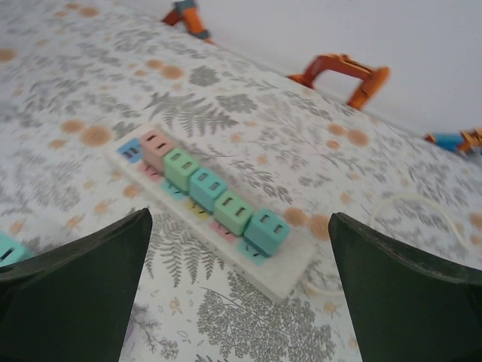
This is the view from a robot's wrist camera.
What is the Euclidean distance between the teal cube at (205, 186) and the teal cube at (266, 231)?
Roughly 0.08 m

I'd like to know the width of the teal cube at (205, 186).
Roughly 0.04 m

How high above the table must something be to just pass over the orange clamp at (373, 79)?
Roughly 0.07 m

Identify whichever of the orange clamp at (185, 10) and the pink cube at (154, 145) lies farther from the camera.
The orange clamp

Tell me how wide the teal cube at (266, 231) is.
Roughly 0.04 m

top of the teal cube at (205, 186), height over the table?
Roughly 0.08 m

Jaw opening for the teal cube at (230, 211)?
Roughly 0.04 m

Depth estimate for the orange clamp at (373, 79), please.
Roughly 0.55 m

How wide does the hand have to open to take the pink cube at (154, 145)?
Roughly 0.04 m

